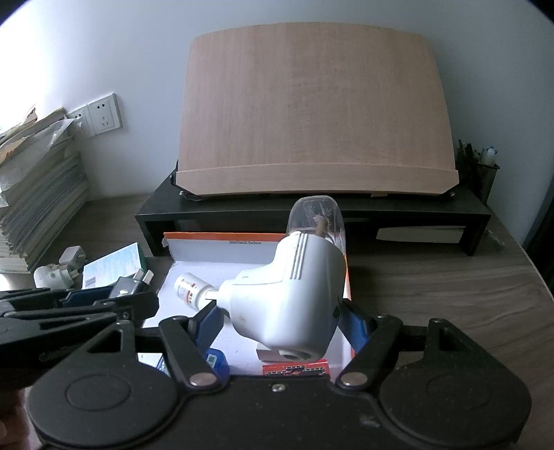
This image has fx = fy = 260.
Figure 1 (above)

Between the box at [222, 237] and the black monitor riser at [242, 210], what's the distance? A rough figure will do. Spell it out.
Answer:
Four centimetres
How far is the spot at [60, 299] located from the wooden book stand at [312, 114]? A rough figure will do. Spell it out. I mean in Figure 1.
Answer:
Thirty-three centimetres
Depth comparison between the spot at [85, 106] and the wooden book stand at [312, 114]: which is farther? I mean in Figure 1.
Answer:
The spot at [85, 106]
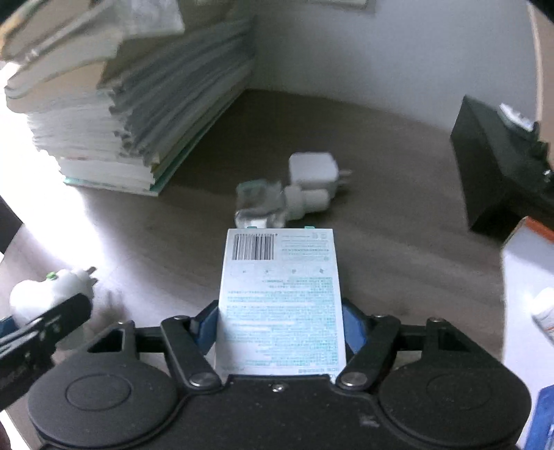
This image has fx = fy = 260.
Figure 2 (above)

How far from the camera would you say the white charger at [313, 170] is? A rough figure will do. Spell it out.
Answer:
Twenty-two centimetres
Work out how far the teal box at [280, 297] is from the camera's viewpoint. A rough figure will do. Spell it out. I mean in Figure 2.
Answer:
Thirteen centimetres
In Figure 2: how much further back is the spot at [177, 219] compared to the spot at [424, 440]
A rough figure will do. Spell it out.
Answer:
Nineteen centimetres
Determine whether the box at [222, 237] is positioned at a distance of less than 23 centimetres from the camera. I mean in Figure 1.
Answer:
No
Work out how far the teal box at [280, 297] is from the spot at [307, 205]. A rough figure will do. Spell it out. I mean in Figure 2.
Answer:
Ten centimetres
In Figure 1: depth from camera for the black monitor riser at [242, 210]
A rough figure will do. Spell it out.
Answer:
Twenty-nine centimetres
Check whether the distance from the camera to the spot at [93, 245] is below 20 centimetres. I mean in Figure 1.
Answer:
No
